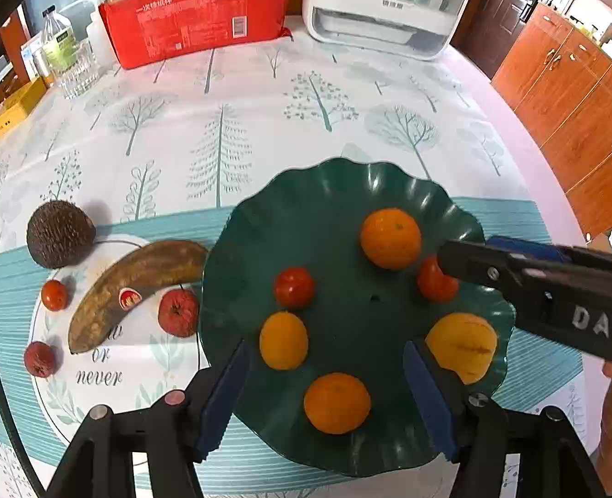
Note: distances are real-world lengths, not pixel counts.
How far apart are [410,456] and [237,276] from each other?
172mm

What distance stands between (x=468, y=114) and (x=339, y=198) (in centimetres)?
29.1

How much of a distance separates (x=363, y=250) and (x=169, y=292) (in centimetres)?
14.1

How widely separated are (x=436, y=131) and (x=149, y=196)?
33.0 centimetres

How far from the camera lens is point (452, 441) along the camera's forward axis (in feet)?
0.18

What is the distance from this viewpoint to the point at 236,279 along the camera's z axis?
18.9cm

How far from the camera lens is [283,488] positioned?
14.5cm

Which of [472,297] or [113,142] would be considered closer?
[472,297]

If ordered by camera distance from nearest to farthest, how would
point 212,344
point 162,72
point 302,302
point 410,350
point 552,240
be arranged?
point 410,350, point 212,344, point 302,302, point 552,240, point 162,72

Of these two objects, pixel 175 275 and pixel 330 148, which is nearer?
pixel 175 275

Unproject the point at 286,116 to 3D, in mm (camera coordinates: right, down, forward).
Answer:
(-23, -147, 288)

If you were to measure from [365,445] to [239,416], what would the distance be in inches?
3.30

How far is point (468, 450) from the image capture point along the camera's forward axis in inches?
2.01

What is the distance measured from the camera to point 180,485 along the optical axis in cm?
4.1

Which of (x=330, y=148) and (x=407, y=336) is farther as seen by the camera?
(x=330, y=148)

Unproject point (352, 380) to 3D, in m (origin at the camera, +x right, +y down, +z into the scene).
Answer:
(0.028, 0.079, 0.156)

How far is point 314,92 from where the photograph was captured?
12.25 inches

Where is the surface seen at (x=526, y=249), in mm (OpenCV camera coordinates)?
(126, -3, 126)

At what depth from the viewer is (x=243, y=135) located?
10.70 inches

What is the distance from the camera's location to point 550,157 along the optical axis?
46.63 inches

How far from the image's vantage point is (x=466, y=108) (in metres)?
0.34

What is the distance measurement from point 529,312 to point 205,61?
1.539 feet

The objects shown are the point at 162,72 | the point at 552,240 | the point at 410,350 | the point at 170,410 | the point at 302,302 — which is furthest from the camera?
the point at 162,72
